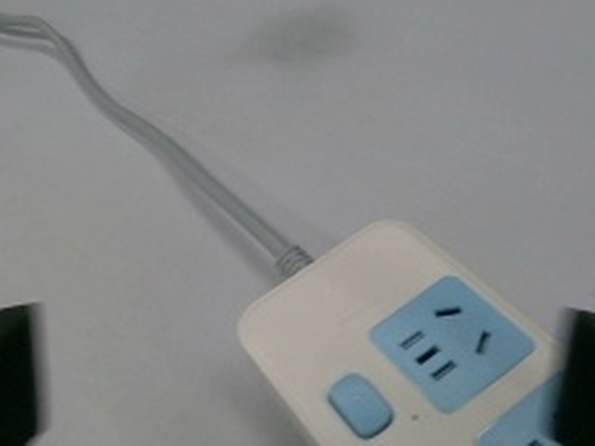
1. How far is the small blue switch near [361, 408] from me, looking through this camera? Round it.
16 centimetres
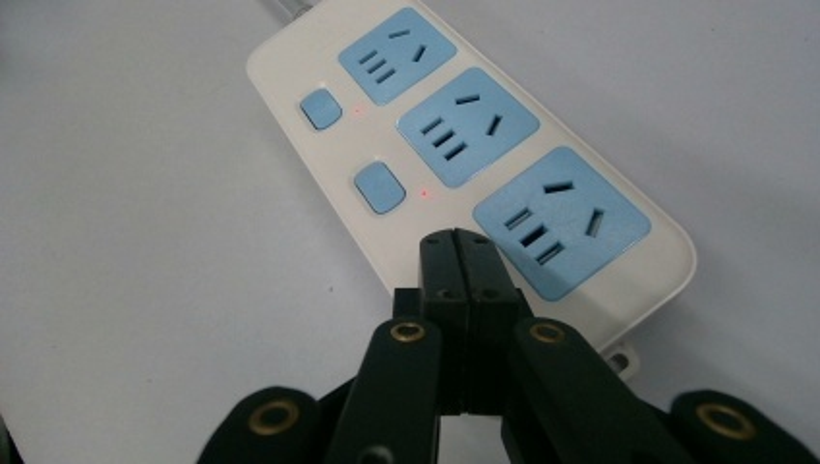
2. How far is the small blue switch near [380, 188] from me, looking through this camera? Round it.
13 centimetres
